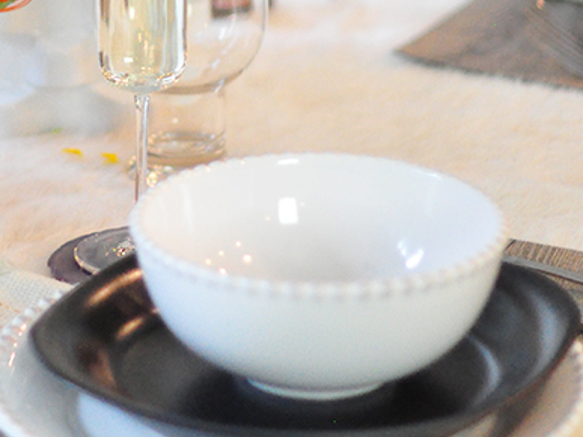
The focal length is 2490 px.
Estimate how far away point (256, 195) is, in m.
1.15
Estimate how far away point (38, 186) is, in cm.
141.5
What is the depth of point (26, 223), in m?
1.36
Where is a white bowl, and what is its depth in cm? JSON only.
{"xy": [318, 265], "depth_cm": 113.7}
